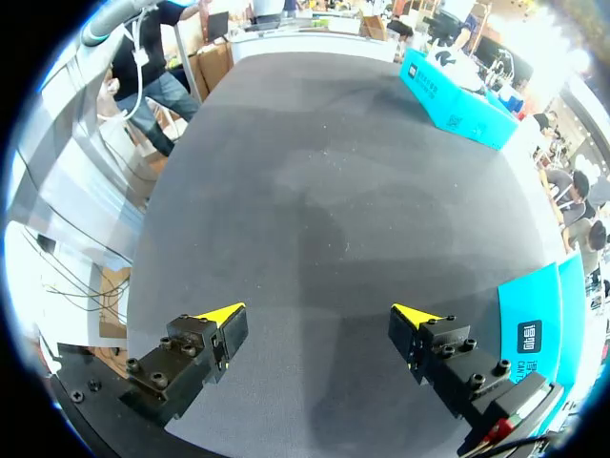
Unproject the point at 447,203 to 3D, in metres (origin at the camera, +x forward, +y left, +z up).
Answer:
(0.310, -0.236, 0.057)

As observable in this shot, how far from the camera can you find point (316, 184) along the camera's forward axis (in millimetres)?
306

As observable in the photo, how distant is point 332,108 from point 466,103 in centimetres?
34.8

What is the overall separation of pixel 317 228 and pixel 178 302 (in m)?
0.229

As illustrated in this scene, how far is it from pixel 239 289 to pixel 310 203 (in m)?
0.156

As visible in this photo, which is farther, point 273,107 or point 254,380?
point 273,107

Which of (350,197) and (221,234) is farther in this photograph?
(350,197)

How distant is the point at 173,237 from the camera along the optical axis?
0.257m

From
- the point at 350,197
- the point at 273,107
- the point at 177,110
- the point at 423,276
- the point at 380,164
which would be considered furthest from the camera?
the point at 177,110

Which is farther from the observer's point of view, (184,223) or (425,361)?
(184,223)

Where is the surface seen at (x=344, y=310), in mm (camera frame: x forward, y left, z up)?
(235, -32, -94)

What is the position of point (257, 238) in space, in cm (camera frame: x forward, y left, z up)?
(26.6, 8.3, -0.4)

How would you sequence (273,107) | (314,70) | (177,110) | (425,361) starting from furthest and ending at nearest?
(177,110) > (314,70) > (273,107) > (425,361)

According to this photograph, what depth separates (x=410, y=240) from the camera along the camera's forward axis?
27.6 cm

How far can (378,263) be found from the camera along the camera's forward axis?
0.260 meters

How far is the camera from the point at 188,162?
12.52 inches

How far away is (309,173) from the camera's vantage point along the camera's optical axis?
0.314 metres

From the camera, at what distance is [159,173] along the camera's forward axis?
1.190 metres

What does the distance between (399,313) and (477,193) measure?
40.9 cm

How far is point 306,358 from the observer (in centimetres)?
20.8

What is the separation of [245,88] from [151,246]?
493 mm

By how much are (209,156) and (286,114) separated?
0.189m

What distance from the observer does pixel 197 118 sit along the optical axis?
0.381m
